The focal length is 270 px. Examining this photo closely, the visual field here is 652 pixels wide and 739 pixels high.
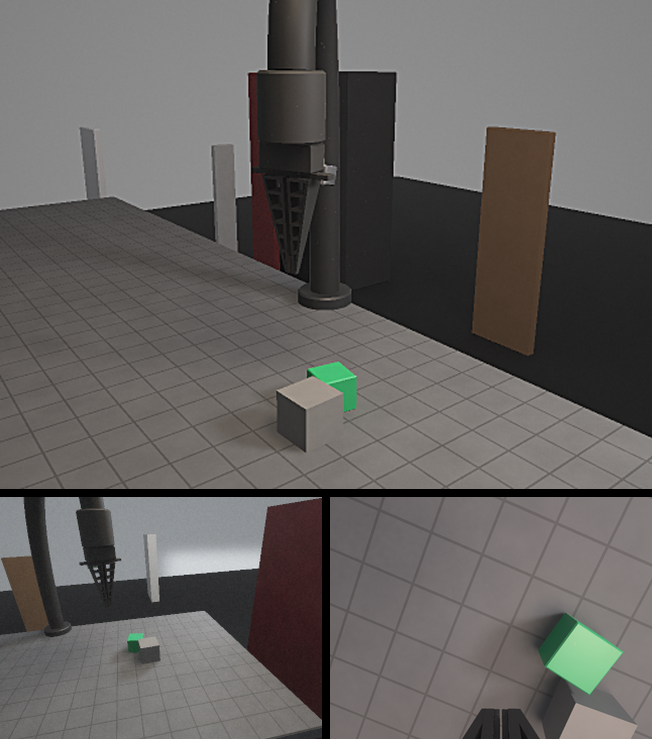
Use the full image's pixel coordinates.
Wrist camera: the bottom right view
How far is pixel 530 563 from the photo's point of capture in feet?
0.762

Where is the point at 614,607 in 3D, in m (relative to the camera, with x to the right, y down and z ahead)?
(0.107, -0.009, 0.236)

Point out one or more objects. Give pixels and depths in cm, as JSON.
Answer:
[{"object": "block", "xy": [578, 654], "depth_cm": 20.3}]

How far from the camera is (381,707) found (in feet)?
0.868

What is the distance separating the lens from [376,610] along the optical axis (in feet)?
0.808

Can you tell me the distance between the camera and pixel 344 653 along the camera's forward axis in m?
0.255

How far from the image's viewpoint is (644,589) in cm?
23.2

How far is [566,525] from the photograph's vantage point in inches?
8.88

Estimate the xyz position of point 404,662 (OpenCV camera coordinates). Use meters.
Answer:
(-0.080, 0.041, 0.255)

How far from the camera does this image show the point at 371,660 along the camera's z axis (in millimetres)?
256

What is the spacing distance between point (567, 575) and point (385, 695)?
202 mm

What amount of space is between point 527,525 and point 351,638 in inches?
7.39

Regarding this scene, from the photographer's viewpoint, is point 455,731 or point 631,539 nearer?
point 631,539

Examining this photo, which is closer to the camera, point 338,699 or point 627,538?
point 627,538

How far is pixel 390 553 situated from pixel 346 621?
7.5cm

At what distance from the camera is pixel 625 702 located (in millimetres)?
252

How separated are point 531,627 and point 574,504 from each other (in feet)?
0.354

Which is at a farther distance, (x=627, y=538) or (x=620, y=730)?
(x=627, y=538)
